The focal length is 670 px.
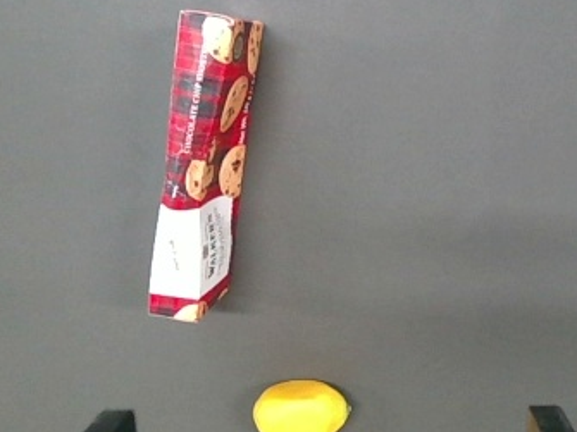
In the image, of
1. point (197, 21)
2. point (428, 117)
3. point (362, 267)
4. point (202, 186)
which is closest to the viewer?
point (197, 21)

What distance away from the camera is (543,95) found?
530 mm

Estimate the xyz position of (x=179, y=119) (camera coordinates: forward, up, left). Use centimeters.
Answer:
(48.8, 6.9, 7.6)

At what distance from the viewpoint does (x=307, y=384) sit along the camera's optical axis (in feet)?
1.967

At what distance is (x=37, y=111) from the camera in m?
0.578

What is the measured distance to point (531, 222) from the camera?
55.6 cm

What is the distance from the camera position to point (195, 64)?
1.553 feet

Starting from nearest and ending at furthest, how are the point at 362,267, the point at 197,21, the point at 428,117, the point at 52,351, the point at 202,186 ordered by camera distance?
the point at 197,21, the point at 202,186, the point at 428,117, the point at 362,267, the point at 52,351

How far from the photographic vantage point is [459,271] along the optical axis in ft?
1.879

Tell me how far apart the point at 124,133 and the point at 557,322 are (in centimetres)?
40.8

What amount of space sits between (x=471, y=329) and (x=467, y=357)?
0.088 ft

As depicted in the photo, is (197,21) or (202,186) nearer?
(197,21)

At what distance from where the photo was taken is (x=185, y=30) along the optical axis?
0.470m

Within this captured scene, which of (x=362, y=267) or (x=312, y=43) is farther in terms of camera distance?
(x=362, y=267)

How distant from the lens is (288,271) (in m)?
0.590

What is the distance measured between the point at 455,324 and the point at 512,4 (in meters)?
0.278

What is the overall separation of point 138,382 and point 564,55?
0.468 metres

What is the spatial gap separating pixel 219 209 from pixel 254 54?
0.411ft

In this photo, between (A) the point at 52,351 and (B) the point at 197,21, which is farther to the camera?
(A) the point at 52,351

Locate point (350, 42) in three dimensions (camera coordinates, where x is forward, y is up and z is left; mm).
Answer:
(537, 141, -51)

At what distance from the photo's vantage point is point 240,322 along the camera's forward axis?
1.987 feet

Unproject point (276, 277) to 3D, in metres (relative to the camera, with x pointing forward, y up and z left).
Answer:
(0.593, -0.054, 0.009)

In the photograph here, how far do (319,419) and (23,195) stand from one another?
0.315 metres
